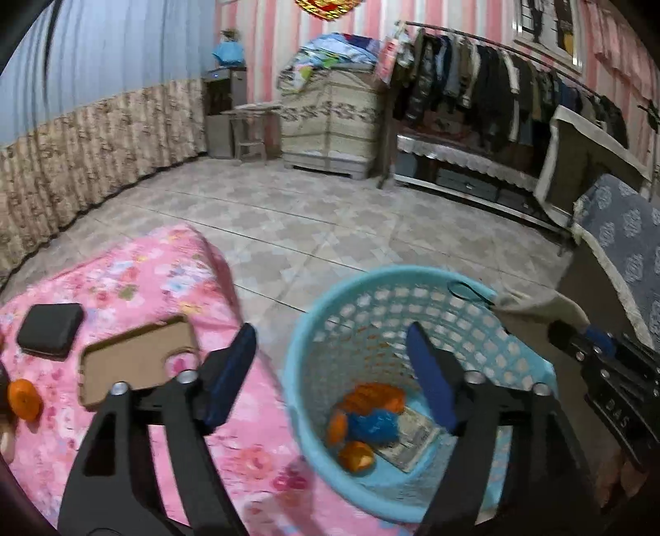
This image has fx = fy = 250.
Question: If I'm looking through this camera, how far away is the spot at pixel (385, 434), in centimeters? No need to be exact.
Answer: It's roughly 28 centimeters from the lens.

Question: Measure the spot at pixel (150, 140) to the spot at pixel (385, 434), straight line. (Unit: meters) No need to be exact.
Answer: Looks like 2.81 meters.

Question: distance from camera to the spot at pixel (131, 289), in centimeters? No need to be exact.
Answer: It's 24 centimeters away.

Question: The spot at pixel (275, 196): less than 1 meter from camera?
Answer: Nope.

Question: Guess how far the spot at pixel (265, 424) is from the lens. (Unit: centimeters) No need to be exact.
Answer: Around 16 centimeters.

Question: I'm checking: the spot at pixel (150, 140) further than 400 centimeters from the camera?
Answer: Nope.

